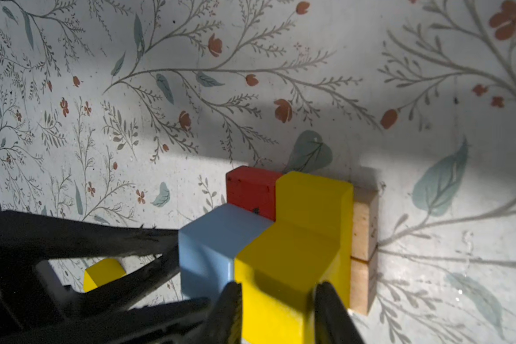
- What distance along the pointing axis separates the jaws from the yellow wooden block at pixel (313, 200) in inches? Reply in plain English.
- Only counting the approach direction, the yellow wooden block at pixel (313, 200) is forward of the fingertip plane by 1.3 in.
- Determine if the yellow wooden block at pixel (313, 200) is positioned left of the end effector.
- no
